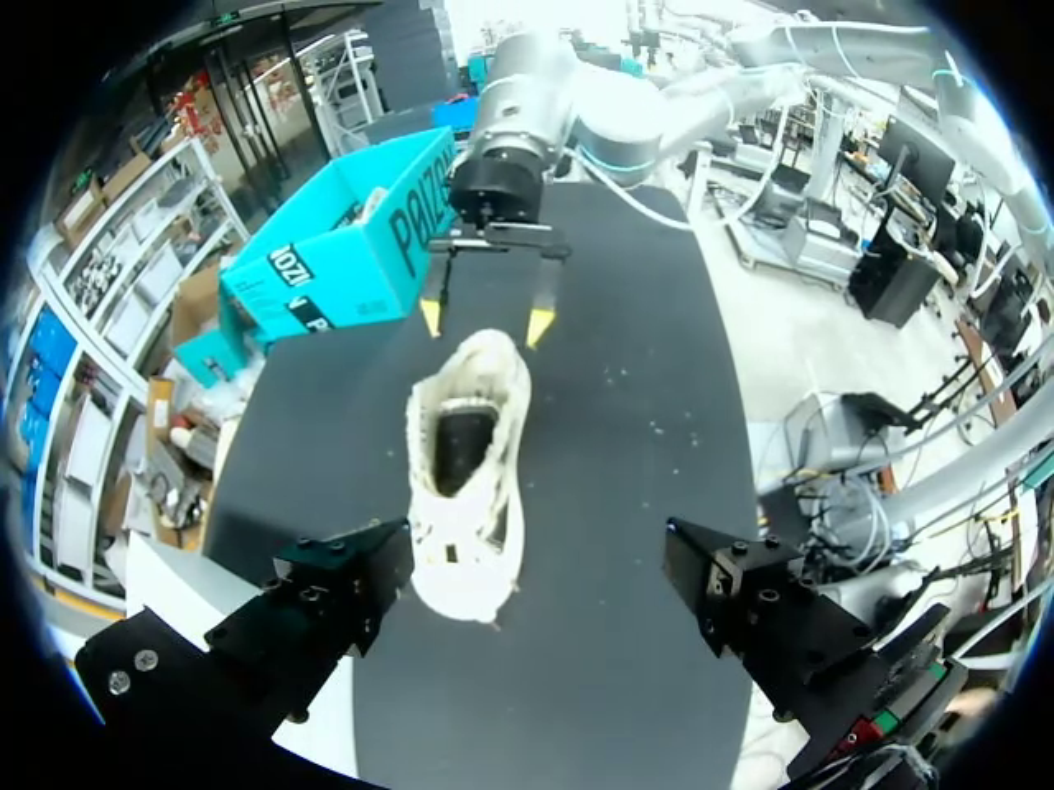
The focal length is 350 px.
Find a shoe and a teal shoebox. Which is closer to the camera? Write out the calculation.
Shoe: at (466, 412), depth ≈ 27.2 cm
Teal shoebox: at (338, 259), depth ≈ 33.7 cm
Comparison: 27.2 < 33.7
Answer: shoe
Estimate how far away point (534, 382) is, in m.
0.370
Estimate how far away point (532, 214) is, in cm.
27.6
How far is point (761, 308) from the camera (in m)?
1.366
